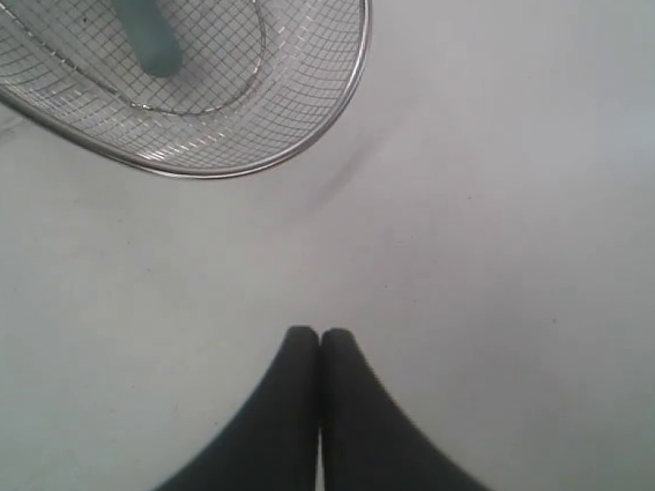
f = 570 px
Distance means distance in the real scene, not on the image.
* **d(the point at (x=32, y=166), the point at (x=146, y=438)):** 0.163 m
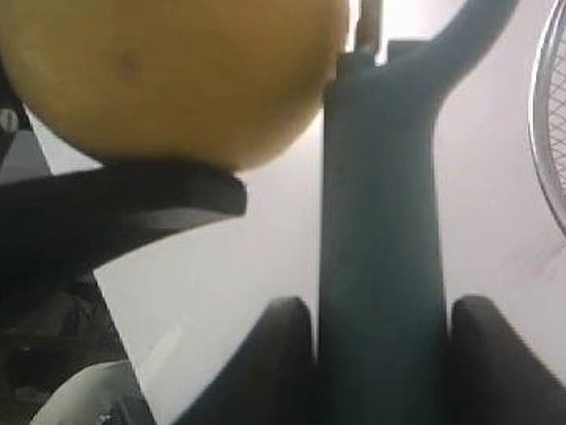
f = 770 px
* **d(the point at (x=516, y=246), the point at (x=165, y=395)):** 0.274 m
